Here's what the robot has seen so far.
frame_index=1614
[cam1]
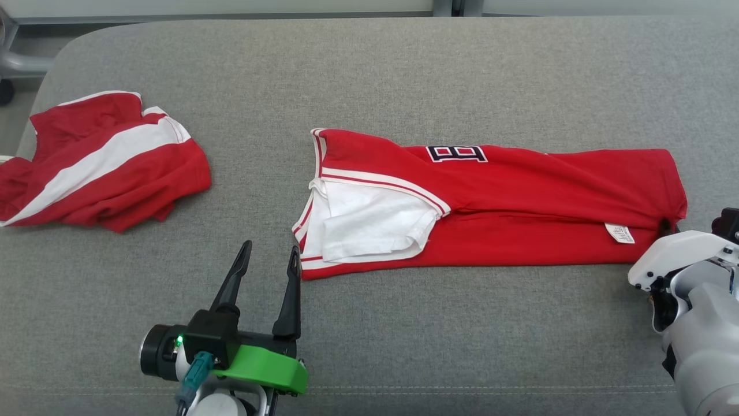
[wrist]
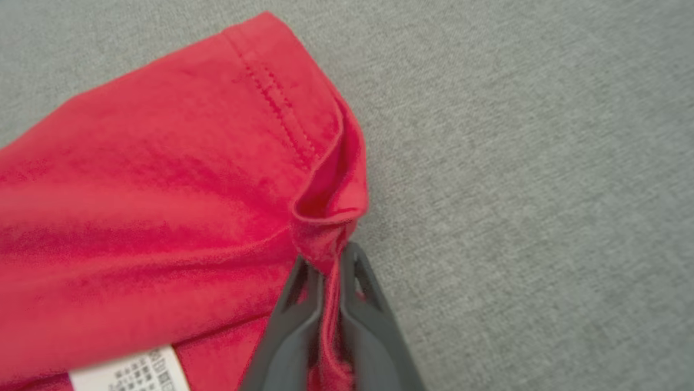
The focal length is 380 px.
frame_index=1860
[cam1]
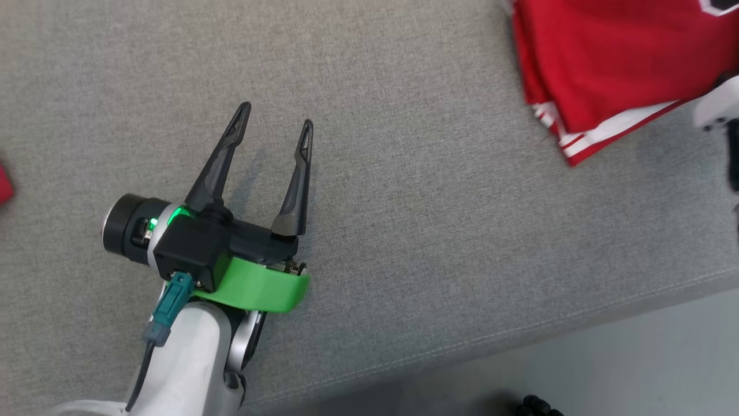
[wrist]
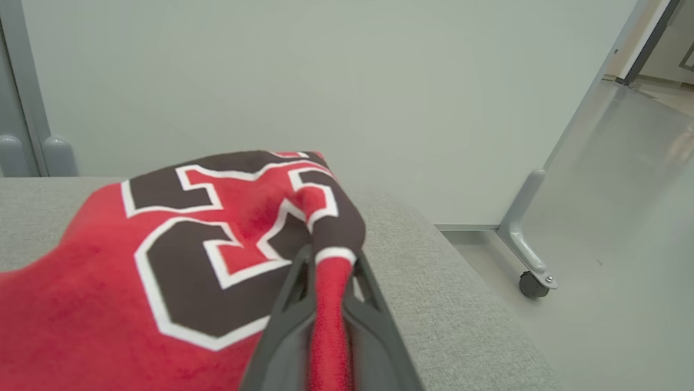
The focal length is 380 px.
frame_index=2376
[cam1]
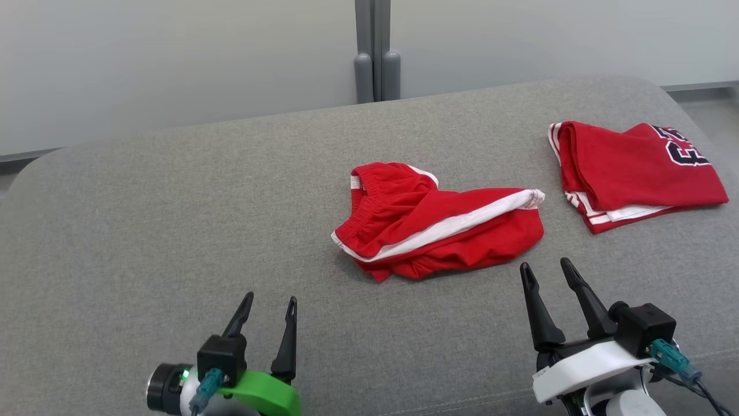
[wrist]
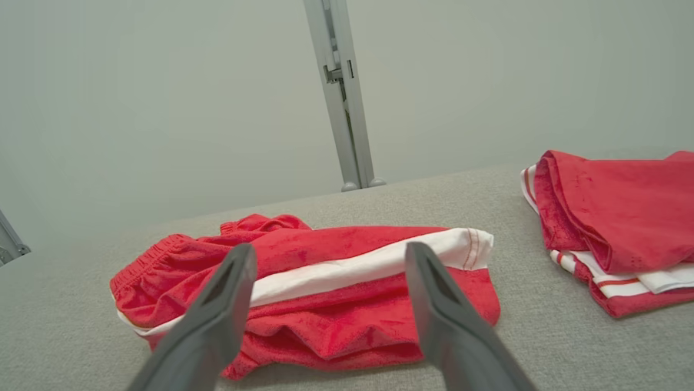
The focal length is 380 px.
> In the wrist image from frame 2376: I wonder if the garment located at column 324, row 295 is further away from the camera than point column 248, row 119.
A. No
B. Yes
A
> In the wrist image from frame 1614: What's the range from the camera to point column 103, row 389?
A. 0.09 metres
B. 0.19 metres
A
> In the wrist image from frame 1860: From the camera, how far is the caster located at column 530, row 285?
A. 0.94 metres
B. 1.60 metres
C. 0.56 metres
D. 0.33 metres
A
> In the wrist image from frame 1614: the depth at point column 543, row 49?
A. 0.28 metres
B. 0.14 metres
B
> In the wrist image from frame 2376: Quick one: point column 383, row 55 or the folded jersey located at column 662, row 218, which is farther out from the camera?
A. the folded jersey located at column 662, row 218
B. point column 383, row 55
B
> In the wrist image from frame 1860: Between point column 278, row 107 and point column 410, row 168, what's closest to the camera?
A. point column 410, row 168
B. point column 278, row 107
B
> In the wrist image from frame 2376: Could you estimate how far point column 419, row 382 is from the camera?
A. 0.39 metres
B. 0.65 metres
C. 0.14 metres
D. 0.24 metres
D
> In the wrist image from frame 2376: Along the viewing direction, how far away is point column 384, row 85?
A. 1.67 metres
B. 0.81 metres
B
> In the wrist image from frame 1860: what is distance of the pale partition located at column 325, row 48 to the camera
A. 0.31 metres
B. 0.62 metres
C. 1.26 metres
B
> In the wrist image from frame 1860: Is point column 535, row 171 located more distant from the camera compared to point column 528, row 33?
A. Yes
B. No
A
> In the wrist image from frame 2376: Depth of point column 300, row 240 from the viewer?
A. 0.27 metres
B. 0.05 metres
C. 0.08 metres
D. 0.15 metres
A
